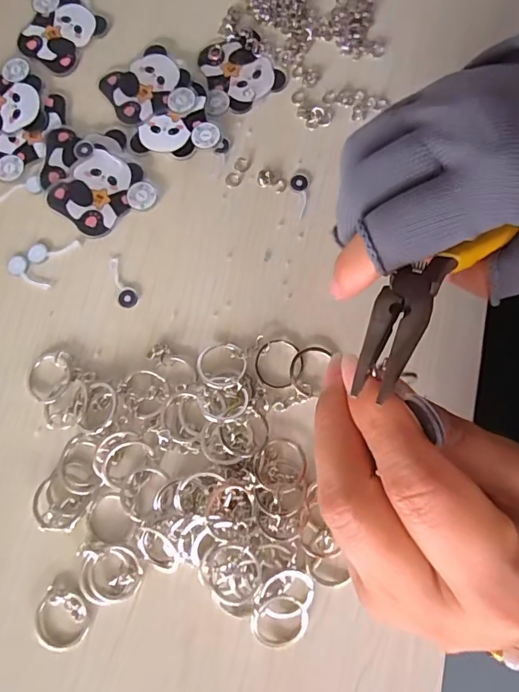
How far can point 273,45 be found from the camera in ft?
0.85

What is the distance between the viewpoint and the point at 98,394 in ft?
0.80

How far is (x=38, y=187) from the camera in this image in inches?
10.22

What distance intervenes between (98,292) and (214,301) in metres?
0.06

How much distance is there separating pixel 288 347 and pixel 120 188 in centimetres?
12.6

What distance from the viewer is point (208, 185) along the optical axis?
25.5 centimetres

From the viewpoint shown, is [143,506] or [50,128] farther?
[50,128]

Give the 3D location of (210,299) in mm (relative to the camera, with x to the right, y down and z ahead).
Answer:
(-25, -25, 249)

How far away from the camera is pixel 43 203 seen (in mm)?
258

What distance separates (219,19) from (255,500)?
0.27m

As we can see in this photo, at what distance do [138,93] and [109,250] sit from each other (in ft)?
0.30

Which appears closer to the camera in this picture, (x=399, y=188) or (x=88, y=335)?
(x=399, y=188)

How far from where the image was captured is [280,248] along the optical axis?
24.8 cm

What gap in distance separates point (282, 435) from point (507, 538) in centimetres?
12.3

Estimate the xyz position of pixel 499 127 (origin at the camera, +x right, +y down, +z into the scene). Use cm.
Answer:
(7.6, -6.9, 14.1)

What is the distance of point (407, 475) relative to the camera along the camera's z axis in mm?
128

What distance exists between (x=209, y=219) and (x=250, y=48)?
10.5 centimetres

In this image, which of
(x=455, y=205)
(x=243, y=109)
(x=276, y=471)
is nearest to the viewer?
(x=455, y=205)

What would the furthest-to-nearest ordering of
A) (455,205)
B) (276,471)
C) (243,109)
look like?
1. (243,109)
2. (276,471)
3. (455,205)

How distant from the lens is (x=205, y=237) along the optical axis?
0.25 metres

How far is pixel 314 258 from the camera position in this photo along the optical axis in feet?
0.81

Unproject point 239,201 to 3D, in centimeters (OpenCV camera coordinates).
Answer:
(-1.0, -7.8, 25.2)
